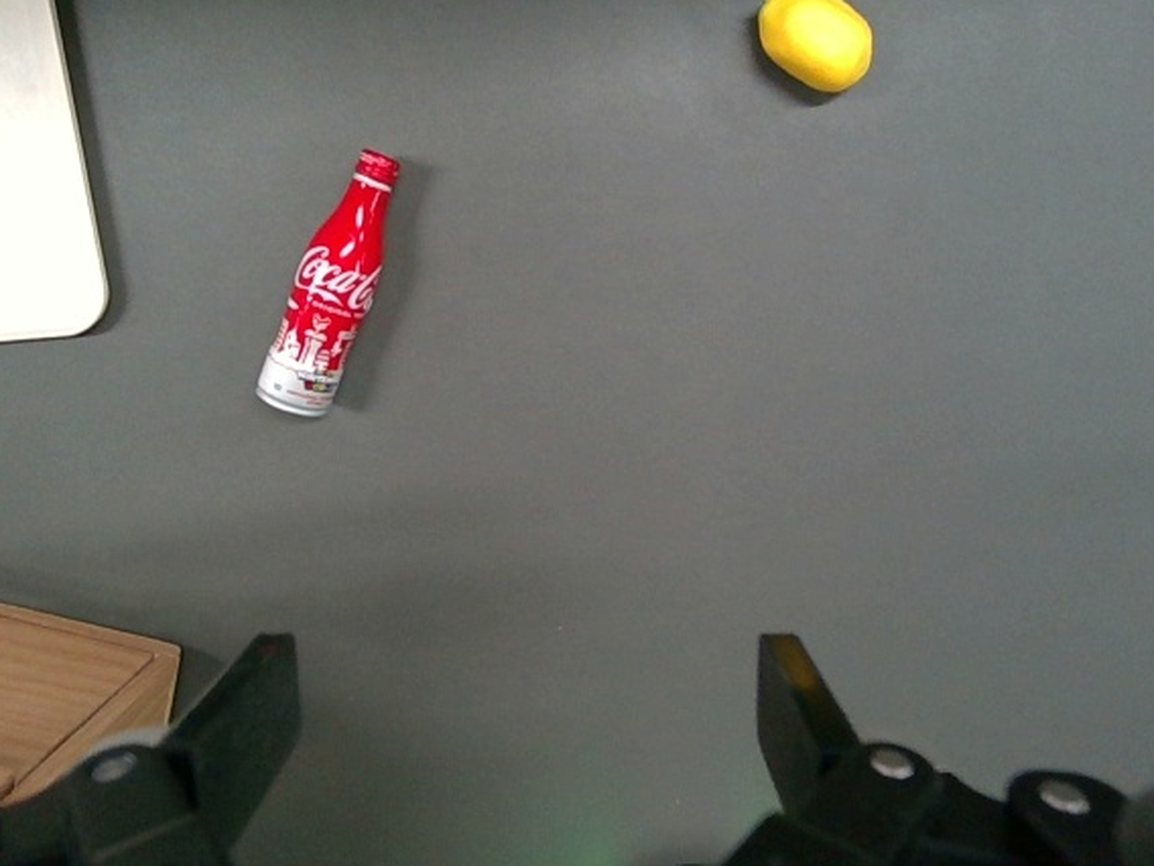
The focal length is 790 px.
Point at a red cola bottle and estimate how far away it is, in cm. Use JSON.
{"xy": [328, 314], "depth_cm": 54.3}
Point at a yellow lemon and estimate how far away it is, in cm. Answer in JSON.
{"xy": [813, 37], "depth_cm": 51.8}
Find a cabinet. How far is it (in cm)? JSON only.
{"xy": [33, 696], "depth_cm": 53.7}
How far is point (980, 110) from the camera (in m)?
0.56
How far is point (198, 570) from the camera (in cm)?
62.1
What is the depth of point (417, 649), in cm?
63.6
